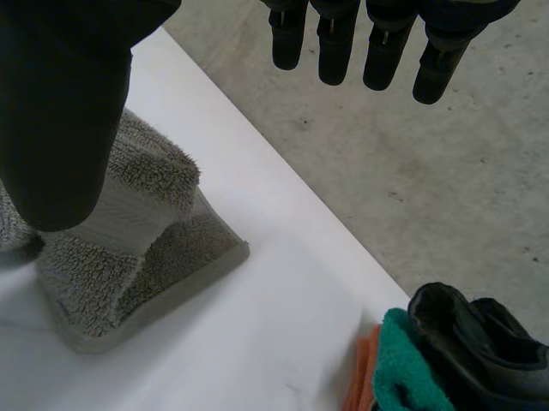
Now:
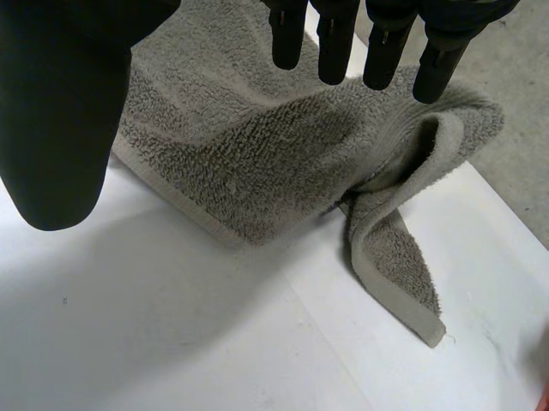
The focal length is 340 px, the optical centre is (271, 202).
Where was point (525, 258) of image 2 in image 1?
[339, 276]
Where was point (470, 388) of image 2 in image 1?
out of view
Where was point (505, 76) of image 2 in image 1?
[319, 103]
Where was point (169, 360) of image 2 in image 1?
out of view
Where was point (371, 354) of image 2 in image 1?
out of view
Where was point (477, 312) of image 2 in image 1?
[280, 363]
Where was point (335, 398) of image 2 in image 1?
out of view
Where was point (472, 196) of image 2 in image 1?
[293, 224]
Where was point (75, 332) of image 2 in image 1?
out of view
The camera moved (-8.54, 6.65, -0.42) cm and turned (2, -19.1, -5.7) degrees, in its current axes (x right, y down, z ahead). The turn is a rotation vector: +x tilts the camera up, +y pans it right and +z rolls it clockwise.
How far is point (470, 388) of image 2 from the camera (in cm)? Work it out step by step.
Same point in image 1: out of view, so can't triangulate
Depth by eye ≈ 23.3 cm
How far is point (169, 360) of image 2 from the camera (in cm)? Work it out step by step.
Same point in image 1: out of view, so can't triangulate
Depth by eye ≈ 13.4 cm
